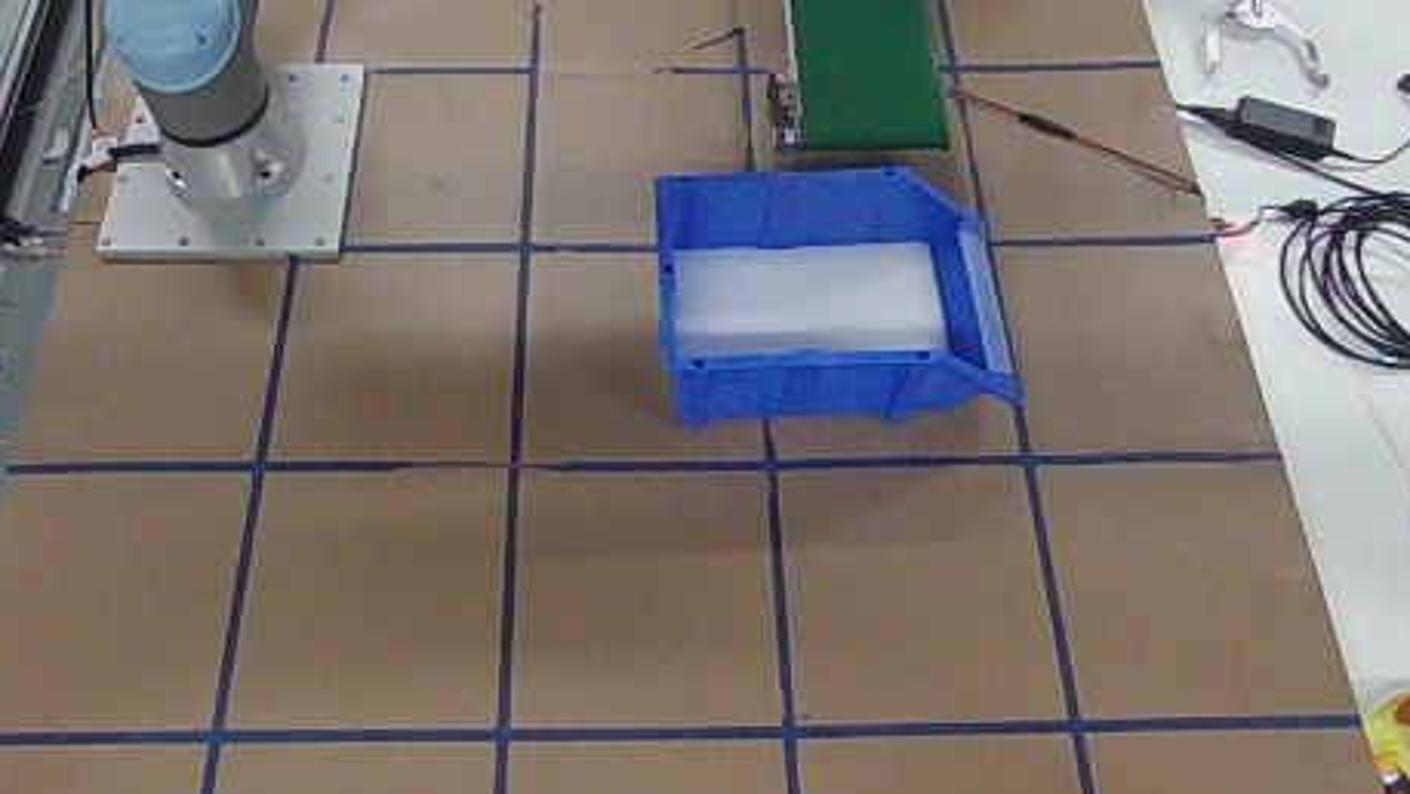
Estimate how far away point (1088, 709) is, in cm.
94.9
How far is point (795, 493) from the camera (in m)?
1.05
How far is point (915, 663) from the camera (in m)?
0.97
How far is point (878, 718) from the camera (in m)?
0.95
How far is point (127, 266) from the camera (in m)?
1.17
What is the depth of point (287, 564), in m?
1.02
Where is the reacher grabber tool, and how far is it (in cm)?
(1251, 10), 142.5 cm
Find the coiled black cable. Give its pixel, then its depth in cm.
(1396, 281), 123.8 cm
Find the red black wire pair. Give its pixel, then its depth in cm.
(1039, 124), 125.4 cm
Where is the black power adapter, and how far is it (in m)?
(1303, 130), 1.315 m
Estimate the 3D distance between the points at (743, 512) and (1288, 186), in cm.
77.5
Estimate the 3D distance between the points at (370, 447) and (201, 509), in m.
0.16
